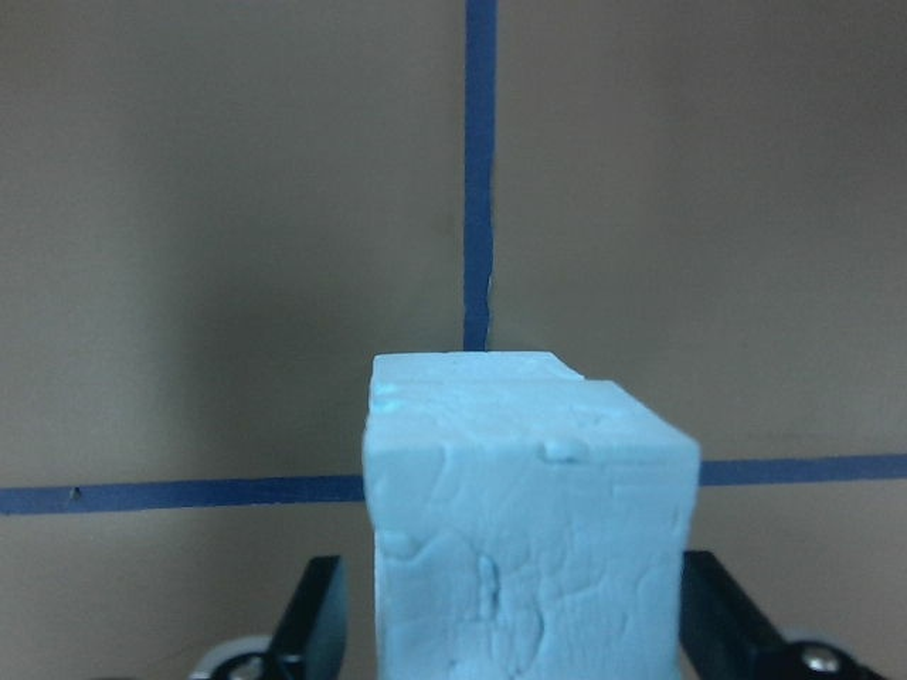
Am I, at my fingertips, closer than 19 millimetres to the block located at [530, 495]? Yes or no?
No

